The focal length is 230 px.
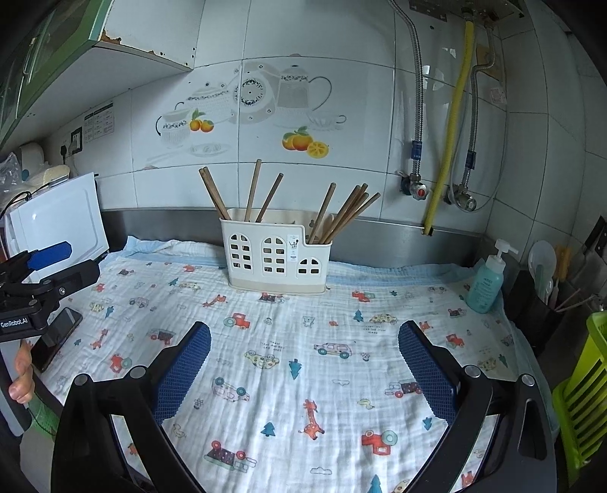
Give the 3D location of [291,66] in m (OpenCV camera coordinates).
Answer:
(-0.023, -0.402, 0.367)

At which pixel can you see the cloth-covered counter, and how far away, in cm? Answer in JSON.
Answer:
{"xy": [266, 341], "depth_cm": 33.3}

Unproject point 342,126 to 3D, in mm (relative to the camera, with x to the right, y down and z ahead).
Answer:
(83, -275, 428)

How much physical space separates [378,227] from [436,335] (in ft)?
0.866

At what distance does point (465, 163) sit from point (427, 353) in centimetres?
51.2

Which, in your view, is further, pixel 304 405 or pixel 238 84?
pixel 238 84

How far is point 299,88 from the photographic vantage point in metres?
0.393

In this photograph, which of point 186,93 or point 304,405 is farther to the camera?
point 186,93

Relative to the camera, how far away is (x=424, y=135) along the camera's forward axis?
0.413 meters

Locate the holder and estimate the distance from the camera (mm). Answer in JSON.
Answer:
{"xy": [275, 258], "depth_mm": 403}

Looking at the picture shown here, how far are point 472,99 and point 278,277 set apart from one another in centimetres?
58.2

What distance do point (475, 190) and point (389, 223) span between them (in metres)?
0.259

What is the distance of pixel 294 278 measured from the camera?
1.388ft

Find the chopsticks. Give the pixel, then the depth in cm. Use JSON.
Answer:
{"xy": [343, 214], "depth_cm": 34.0}

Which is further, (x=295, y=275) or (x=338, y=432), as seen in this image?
(x=295, y=275)

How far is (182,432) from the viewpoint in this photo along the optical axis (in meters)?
0.187

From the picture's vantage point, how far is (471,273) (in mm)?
482

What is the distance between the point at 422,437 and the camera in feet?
0.627

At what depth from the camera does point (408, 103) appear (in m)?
0.383

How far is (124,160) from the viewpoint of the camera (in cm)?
47.5
